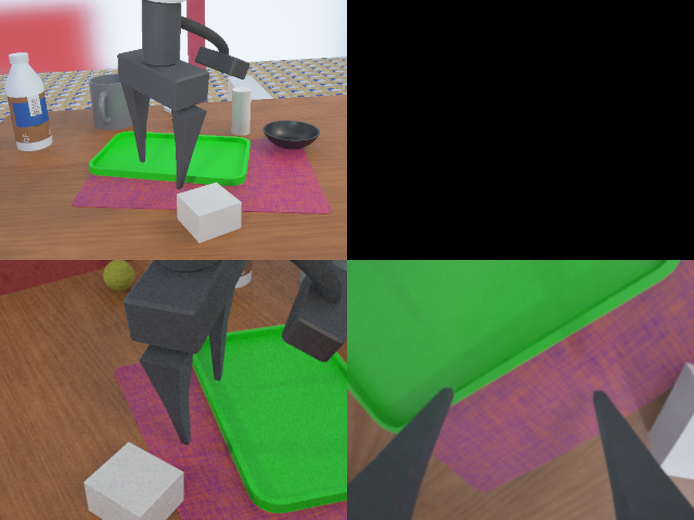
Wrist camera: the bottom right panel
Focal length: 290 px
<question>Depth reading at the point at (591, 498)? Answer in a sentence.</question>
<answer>It's about 22.1 cm away.</answer>
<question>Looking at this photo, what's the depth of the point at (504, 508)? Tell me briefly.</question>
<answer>Roughly 25.0 cm.</answer>
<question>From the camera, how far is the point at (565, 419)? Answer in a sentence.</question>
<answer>I'd say 18.3 cm.</answer>
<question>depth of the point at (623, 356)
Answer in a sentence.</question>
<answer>Its depth is about 15.3 cm.</answer>
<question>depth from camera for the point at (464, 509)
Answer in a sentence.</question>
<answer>Its depth is about 26.5 cm.</answer>
